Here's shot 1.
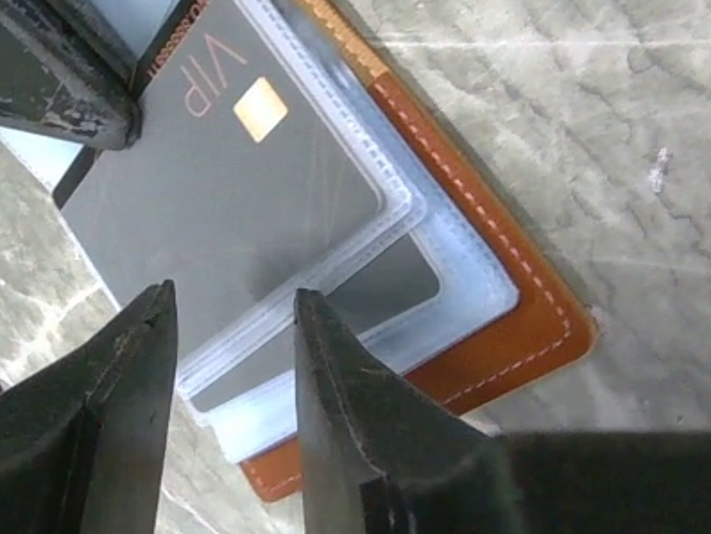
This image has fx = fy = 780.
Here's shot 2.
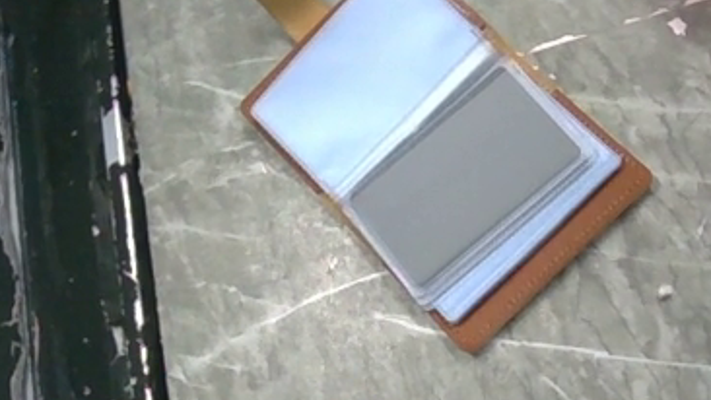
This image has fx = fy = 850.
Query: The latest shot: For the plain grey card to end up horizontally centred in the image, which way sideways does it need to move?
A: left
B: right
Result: A
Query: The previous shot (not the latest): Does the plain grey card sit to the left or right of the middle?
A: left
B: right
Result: A
